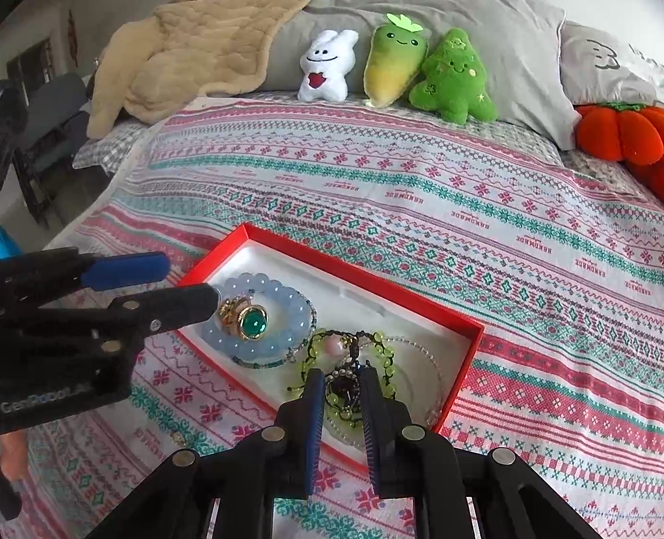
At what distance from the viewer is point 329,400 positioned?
5.30 inches

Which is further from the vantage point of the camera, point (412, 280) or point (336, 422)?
point (412, 280)

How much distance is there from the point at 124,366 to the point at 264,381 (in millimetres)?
89

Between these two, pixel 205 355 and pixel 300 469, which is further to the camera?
pixel 205 355

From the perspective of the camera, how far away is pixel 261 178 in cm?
35.4

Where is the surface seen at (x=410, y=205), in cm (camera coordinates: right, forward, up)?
(7.7, 28.0, 6.5)

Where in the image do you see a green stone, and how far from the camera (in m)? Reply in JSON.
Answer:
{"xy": [251, 323], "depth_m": 0.163}

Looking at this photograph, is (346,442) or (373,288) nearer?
(346,442)

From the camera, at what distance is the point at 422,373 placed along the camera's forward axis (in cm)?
13.8

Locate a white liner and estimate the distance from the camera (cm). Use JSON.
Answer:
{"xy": [415, 331], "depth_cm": 15.5}

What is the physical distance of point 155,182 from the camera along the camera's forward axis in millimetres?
374

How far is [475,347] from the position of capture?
0.426 feet

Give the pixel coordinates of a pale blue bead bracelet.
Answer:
(289, 301)

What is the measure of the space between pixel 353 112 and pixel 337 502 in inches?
17.94

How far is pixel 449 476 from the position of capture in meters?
0.052

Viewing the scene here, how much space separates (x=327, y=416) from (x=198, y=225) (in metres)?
0.237

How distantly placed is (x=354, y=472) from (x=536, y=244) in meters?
0.262

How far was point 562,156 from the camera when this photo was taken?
1.578 feet

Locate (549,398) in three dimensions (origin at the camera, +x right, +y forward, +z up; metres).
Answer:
(0.145, 0.142, -0.082)

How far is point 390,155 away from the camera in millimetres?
330
